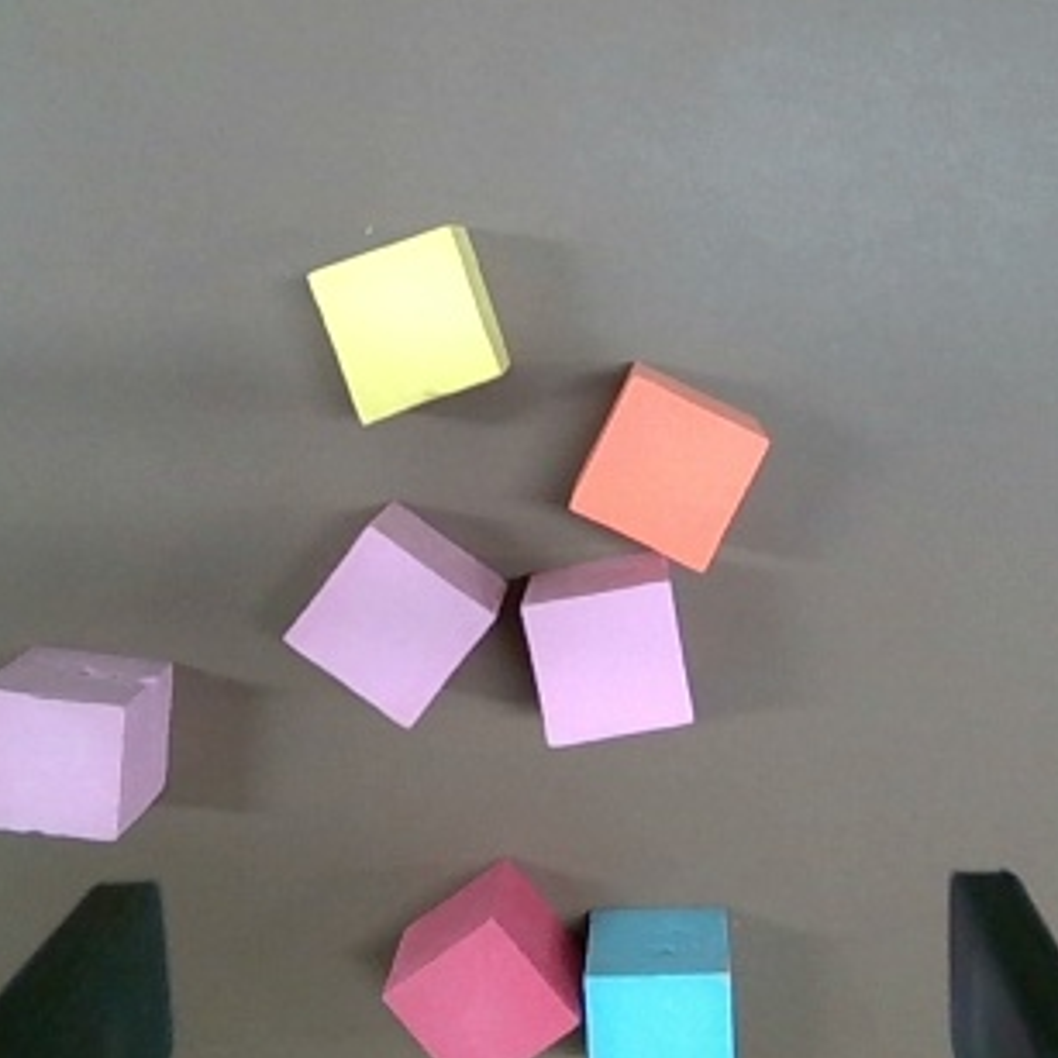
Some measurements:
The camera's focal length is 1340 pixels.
Operator: one word, left or right: which side of the pink block at (x=70, y=721) is the light purple block at (x=408, y=601) on in the picture?
Robot: right
Operator: Quick one: in the image, is the orange-red cube at (x=666, y=473) right of the yellow block at (x=408, y=315) or left of it?
Robot: right
Operator: On the screen, to get to the pink block at (x=70, y=721), which vertical direction does the yellow block at (x=408, y=315) need to take?
Robot: down
Operator: Compared with 8 cm, is the yellow block at (x=408, y=315) narrower? Answer yes or no.
Robot: yes
Operator: Does the light purple block at (x=408, y=601) have a width smaller than 4 cm? Answer yes or no.
Robot: no
